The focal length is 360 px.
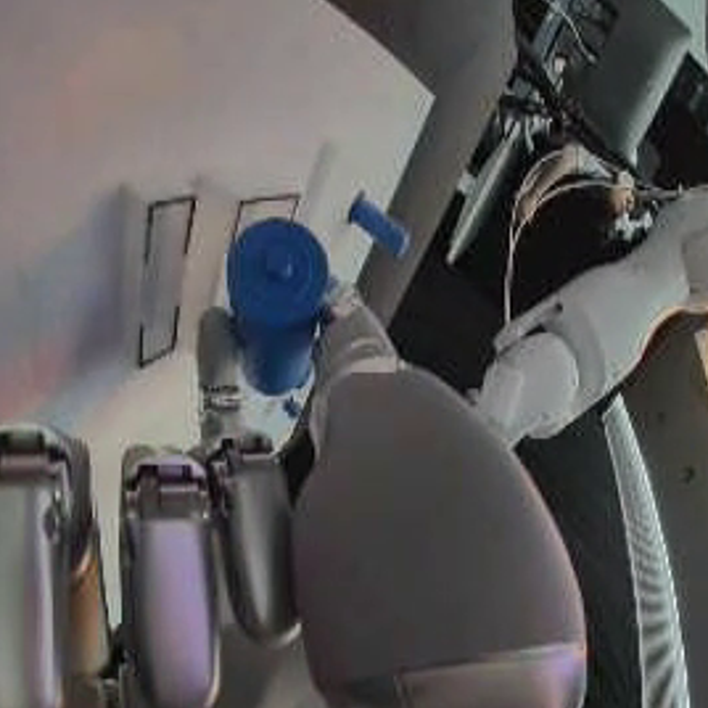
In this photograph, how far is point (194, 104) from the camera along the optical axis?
0.318 feet

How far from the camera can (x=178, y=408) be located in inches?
6.97

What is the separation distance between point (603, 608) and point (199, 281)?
6.601 feet

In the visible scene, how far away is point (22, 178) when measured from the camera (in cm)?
5.8

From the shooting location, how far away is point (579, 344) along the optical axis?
1.145 feet

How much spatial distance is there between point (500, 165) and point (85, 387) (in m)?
1.797

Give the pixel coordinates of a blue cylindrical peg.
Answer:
(276, 302)

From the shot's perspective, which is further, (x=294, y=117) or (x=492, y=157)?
(x=492, y=157)

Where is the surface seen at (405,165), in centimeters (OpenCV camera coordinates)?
(4.8, -13.6, 30.7)

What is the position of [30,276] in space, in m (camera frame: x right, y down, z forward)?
(-0.087, -0.020, 0.071)

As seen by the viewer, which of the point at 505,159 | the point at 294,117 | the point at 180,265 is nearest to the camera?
the point at 180,265

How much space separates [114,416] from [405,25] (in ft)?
0.771

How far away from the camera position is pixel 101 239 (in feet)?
0.293

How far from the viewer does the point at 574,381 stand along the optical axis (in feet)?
1.091

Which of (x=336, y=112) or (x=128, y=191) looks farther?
(x=336, y=112)

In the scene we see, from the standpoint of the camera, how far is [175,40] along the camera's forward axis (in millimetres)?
79

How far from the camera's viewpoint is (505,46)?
0.426 metres

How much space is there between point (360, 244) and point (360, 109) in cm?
12.8
